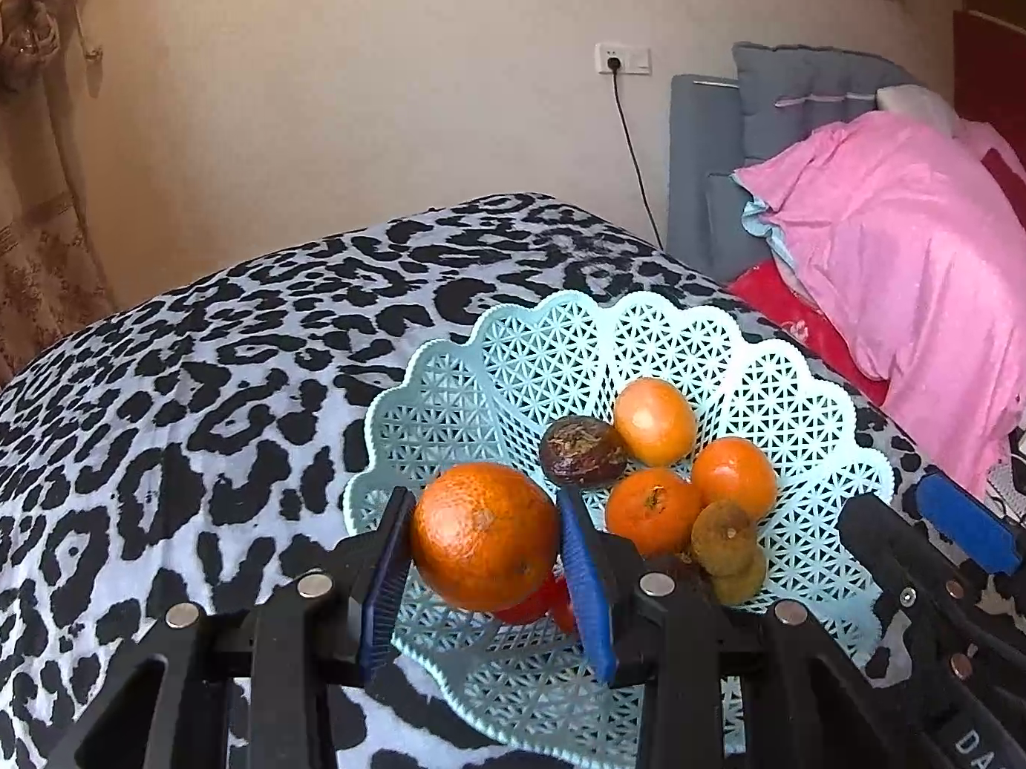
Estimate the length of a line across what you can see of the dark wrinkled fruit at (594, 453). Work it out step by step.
Actual size ≈ 4.1 cm
Endpoints: (539, 451), (629, 455)
Size in the image = sqrt((629 - 539)^2 + (455 - 451)^2) = 90 px
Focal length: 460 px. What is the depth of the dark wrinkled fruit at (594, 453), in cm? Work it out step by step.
Distance = focal length * actual size / size in the image = 460 * 4.1 / 90 = 21.0 cm
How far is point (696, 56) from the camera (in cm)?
102.3
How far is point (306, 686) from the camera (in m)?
0.05
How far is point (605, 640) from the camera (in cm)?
6.6
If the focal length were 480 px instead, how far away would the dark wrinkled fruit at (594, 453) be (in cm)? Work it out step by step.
Distance = focal length * actual size / size in the image = 480 * 4.1 / 90 = 21.9 cm
